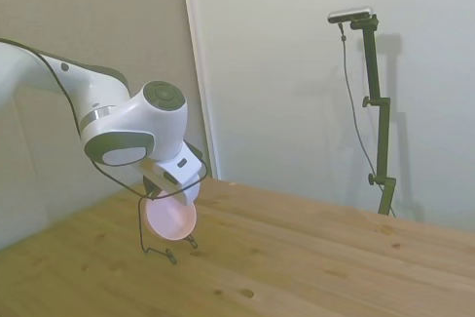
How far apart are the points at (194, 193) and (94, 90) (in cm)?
26.8
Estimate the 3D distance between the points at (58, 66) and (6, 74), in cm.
13.0
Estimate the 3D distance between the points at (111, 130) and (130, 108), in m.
0.04
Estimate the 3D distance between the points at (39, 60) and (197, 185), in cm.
35.1
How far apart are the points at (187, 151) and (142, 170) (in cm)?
12.4
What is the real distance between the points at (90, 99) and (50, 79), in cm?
6.6
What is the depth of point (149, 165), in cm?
70.6
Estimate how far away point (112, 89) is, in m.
0.65
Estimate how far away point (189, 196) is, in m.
0.73
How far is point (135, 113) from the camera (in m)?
0.60
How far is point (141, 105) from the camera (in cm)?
60.0
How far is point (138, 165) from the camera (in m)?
0.79
